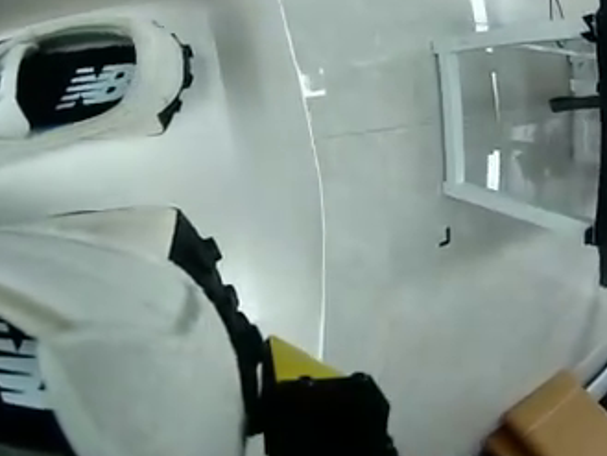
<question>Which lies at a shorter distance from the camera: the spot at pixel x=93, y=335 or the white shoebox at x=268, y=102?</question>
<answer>The spot at pixel x=93, y=335</answer>
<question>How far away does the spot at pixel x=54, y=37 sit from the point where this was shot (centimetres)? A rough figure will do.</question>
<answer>Roughly 18 cm</answer>
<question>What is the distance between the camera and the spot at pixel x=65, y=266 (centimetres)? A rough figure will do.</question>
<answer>Roughly 8 cm</answer>
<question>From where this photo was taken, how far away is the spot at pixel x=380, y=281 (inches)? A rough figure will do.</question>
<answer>Roughly 56 in</answer>
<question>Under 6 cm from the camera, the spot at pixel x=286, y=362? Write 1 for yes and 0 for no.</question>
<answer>0</answer>
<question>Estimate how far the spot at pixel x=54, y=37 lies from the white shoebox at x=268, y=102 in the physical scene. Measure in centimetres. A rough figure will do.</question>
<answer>Roughly 14 cm</answer>
